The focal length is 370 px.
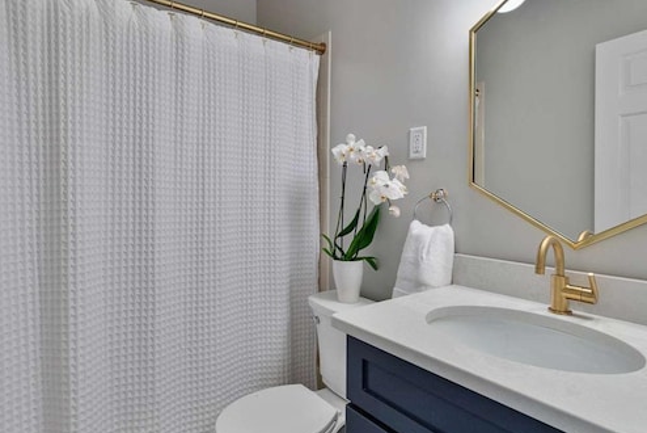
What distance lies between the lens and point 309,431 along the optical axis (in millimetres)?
1188

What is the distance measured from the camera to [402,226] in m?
1.47

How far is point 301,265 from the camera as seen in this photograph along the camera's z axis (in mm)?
1776

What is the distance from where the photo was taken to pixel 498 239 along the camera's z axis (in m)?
1.18

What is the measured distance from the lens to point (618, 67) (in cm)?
94

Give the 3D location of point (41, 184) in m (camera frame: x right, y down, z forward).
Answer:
(-0.92, -0.11, 1.18)

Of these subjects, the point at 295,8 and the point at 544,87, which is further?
the point at 295,8

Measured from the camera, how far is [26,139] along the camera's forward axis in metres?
1.16

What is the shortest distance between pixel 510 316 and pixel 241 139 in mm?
1169

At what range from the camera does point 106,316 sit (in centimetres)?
131

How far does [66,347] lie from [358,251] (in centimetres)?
108

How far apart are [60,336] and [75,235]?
1.09 feet

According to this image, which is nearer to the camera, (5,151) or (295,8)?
(5,151)

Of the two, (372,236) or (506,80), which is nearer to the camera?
(506,80)

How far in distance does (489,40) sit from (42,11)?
1.43 metres

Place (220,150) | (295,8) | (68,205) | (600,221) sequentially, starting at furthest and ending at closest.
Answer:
1. (295,8)
2. (220,150)
3. (68,205)
4. (600,221)

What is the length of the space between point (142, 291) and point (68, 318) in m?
0.23

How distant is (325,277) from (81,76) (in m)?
1.29

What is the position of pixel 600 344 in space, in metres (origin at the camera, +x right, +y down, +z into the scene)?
(0.62, 0.28, 0.87)

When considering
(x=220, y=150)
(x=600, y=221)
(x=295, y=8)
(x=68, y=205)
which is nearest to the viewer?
(x=600, y=221)

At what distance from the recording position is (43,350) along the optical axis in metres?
1.22

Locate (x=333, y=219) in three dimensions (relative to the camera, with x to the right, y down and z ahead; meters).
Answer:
(0.04, 0.01, 1.80)

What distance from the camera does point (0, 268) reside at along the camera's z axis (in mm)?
1118
